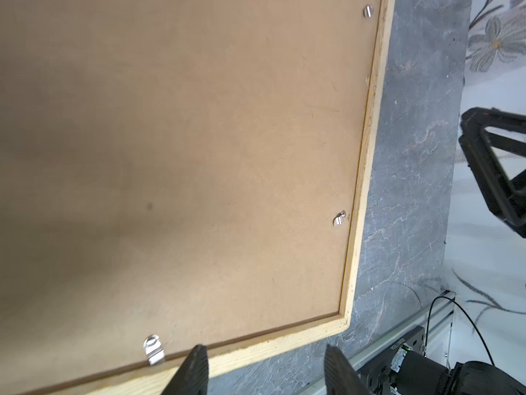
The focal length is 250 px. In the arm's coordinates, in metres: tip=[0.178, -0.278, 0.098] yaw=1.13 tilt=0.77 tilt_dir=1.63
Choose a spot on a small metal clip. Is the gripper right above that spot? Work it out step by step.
Small metal clip: pixel (154, 346)
Going straight down, the gripper lands at: (182, 290)
Offset right in the image ~ -0.019 m
Offset up in the image ~ -0.028 m
Image right, in the arm's axes = (cos(yaw), sin(yaw)) = (cos(1.13), sin(1.13)) = (0.427, 0.904)
Image up, in the arm's axes = (-sin(yaw), cos(yaw)) = (-0.904, 0.427)
Move = offset right * image right + offset up * image up = -0.019 * (0.427, 0.904) + (-0.028) * (-0.904, 0.427) = (0.017, -0.029) m
Goal = tip + move = (0.178, -0.278) + (0.017, -0.029) = (0.195, -0.307) m
Length of the move = sqrt(0.017**2 + (-0.029)**2) = 0.034 m
Lined up (within 0.02 m)? 0.034 >= 0.02, so no
